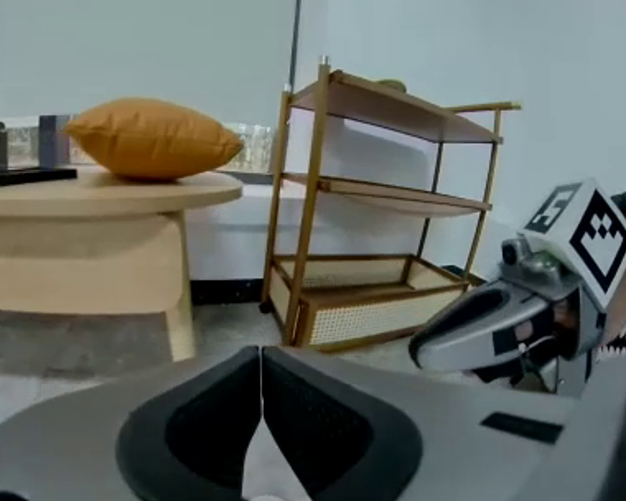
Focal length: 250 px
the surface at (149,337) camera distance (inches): 22.8
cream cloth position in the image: Not visible
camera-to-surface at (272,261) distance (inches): 30.6
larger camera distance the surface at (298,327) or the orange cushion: surface at (298,327)
